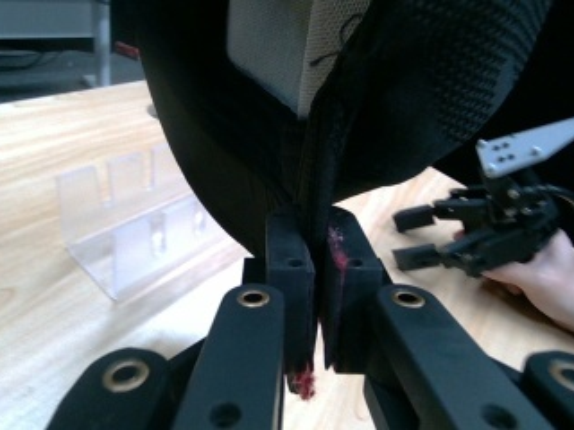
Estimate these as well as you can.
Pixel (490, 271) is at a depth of 14 in.
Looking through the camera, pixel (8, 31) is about 57 in away.
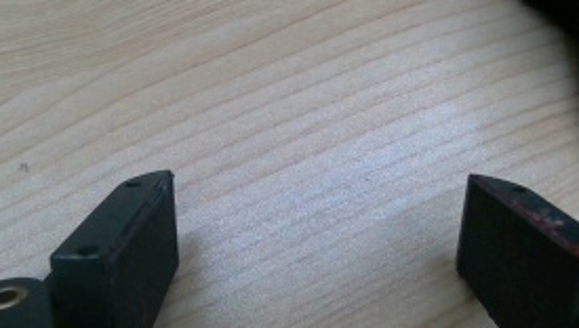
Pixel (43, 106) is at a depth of 5 in.
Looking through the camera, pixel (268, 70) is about 5 in away.
